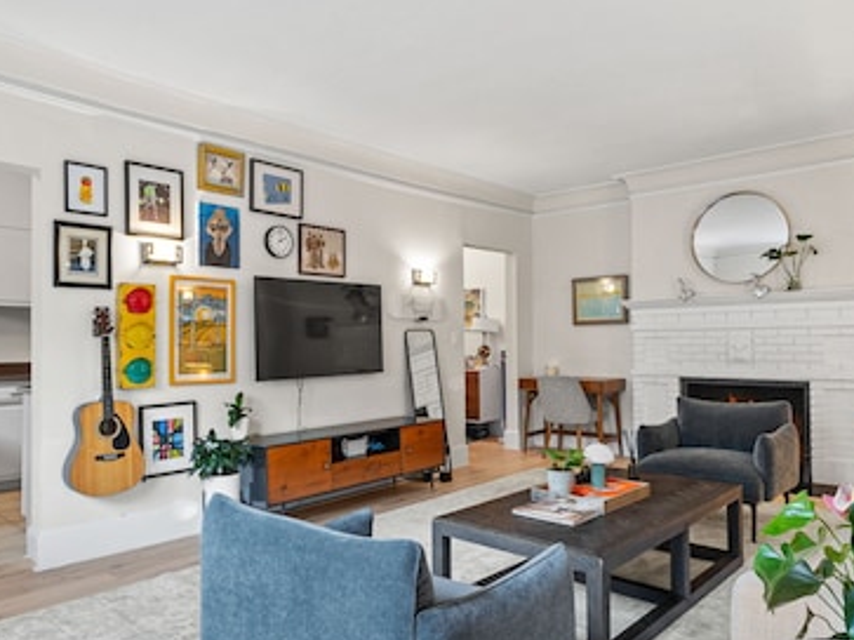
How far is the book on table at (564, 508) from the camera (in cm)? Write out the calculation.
Opposite edges: (522, 504), (602, 516)
Real span ≈ 33.3 cm
Span in pixels = √((602 - 522)² + (516 - 504)²) = 81 px
Focal length ≈ 670 px
Distance from the camera = focal length × real span / span in pixels = 670 × 33.3 / 81 = 275.4 cm
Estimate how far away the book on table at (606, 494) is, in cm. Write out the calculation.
Opposite edges: (572, 499), (650, 485)
Real span ≈ 35.7 cm
Span in pixels = √((650 - 572)² + (499 - 485)²) = 79 px
Distance from the camera = focal length × real span / span in pixels = 670 × 35.7 / 79 = 302.8 cm
